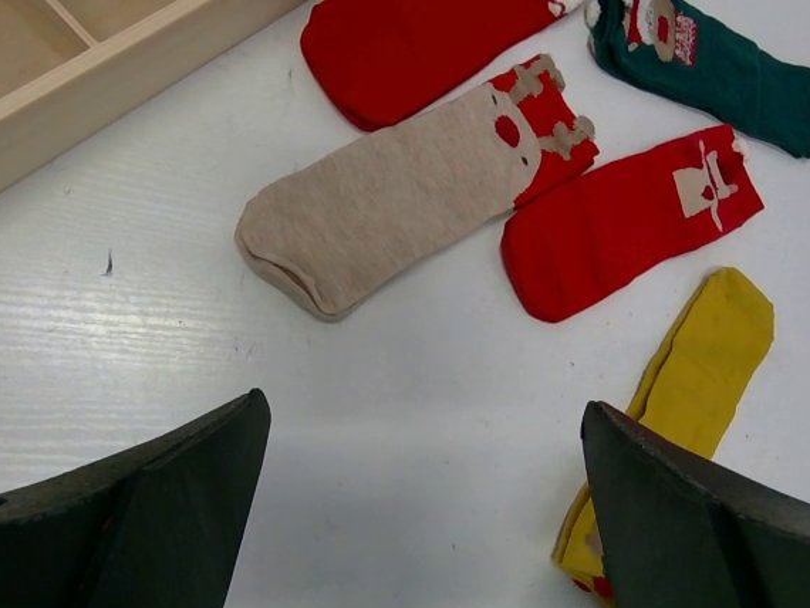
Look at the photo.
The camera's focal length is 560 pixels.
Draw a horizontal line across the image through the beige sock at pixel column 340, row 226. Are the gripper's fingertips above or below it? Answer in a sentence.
The gripper's fingertips appear below the beige sock at pixel column 340, row 226 in the image.

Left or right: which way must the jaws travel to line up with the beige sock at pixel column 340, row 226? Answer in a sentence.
With respect to the fingers, the beige sock at pixel column 340, row 226 is located on the left.

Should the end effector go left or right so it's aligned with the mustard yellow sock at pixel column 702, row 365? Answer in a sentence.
Horizontally, the mustard yellow sock at pixel column 702, row 365 is offset from the gripper to the right.

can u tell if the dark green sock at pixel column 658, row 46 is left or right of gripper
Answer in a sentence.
Relative to my fingers, the dark green sock at pixel column 658, row 46 is on my right.

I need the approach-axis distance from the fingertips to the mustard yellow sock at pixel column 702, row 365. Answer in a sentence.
Looking down the gripper's axis, the fingertips are behind the mustard yellow sock at pixel column 702, row 365 by 17.2cm.

